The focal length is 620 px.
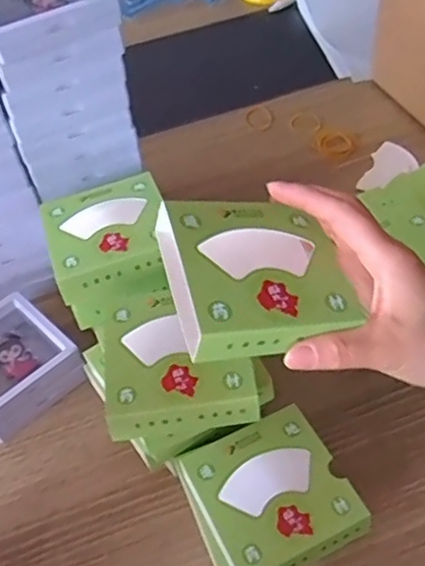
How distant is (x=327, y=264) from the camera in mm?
330

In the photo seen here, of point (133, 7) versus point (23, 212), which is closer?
point (23, 212)

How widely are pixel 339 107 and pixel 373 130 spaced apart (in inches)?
1.96

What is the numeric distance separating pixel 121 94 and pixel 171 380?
0.224 metres

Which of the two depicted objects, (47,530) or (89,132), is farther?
(89,132)

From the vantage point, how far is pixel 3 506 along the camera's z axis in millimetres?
443

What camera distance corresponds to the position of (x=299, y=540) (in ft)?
1.205

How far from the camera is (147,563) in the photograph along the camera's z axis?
41.0 cm

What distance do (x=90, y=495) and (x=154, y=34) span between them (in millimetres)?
691

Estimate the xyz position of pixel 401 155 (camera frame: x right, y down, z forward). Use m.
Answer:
(0.199, -0.133, 0.665)

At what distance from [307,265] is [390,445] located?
0.663ft

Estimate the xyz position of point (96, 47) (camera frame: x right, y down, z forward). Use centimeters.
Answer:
(-7.9, -15.8, 43.2)

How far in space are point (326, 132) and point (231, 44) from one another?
0.276 metres

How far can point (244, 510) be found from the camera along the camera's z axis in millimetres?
377

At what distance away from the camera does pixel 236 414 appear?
0.362 m

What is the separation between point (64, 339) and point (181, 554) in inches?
7.33

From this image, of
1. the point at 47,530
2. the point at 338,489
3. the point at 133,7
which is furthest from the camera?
the point at 133,7

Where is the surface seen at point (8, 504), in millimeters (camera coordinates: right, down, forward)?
(-150, 164, 443)

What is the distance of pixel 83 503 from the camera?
44.0 cm

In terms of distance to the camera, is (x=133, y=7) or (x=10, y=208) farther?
(x=133, y=7)

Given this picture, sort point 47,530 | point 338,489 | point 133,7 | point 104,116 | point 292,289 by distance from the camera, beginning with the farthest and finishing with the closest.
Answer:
1. point 133,7
2. point 104,116
3. point 47,530
4. point 338,489
5. point 292,289

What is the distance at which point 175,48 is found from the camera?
0.910m

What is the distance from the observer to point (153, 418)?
359 millimetres
